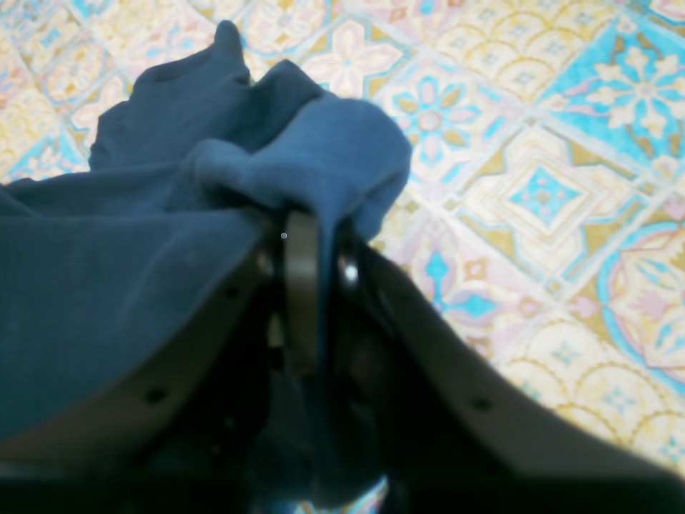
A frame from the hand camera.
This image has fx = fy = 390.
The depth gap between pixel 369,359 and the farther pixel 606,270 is 134 millimeters.
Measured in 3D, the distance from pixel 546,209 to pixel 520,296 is 56 millimeters.
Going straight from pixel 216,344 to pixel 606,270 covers 225 millimeters.
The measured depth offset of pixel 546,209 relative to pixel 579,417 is 38 millimeters.
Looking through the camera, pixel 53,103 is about 388 millimeters away.
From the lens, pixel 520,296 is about 227 millimeters away.
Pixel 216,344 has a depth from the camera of 68 millimeters.
